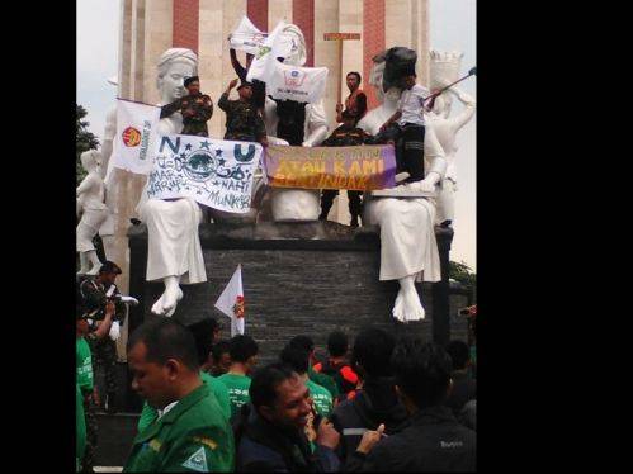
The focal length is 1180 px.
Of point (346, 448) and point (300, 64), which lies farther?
point (300, 64)

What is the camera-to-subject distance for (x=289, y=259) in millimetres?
15293

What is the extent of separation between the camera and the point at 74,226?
514cm

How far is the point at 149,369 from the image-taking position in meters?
4.45

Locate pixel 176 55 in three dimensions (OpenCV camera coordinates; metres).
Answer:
(-1.92, -2.50, 16.25)

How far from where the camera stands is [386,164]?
15.5 metres

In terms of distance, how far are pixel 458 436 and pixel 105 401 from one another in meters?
10.2

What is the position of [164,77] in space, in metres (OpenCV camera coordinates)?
(-2.10, -2.20, 16.29)

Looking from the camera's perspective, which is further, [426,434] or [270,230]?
[270,230]

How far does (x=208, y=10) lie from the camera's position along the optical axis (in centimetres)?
2080

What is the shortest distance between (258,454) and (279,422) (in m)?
0.19

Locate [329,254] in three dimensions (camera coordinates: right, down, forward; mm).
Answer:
(164, 222, 15379)

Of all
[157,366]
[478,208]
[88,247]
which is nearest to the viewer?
[157,366]

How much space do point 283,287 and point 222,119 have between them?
6.74 meters

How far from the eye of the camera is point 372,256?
1540cm

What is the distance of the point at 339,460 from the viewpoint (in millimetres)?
5005

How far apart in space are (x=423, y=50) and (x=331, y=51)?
5.95 feet

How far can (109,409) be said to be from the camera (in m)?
13.3

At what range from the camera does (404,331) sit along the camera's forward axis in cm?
1496

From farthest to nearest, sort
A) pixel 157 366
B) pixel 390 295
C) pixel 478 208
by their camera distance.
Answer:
pixel 390 295
pixel 478 208
pixel 157 366

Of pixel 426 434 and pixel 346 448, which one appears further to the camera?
pixel 346 448

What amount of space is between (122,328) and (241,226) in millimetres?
5796

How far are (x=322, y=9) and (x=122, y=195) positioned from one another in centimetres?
501
